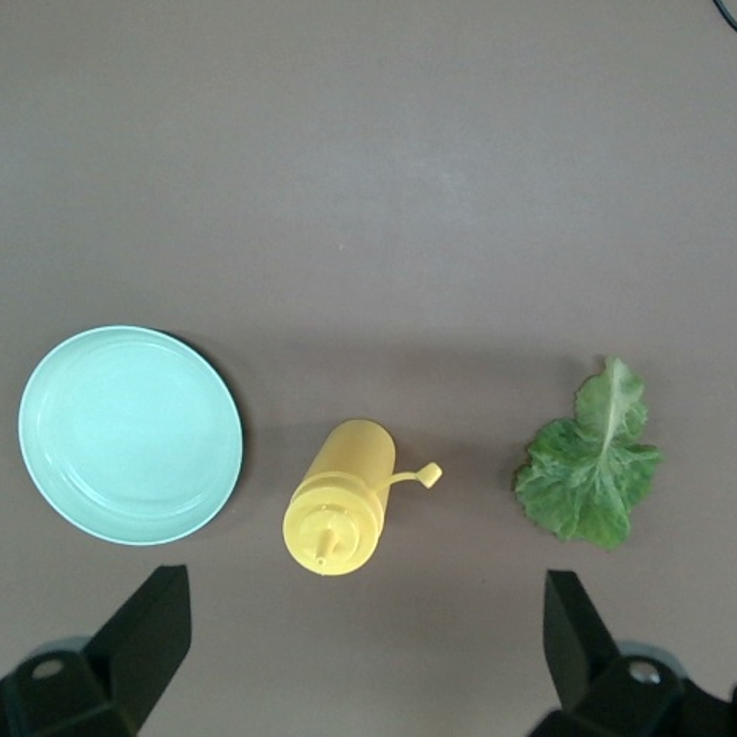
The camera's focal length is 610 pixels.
Operator: If the yellow plastic squeeze bottle seen at (334, 519) were shoved sideways into the lettuce leaf, which side of the yellow plastic squeeze bottle seen at (334, 519) would take the hit, right or left, as the camera sees it?
Robot: right
Operator: If the yellow plastic squeeze bottle seen at (334, 519) had been mistakenly moved to exactly where the lettuce leaf is, which way would it need to go back in the image, right or left?
Robot: left
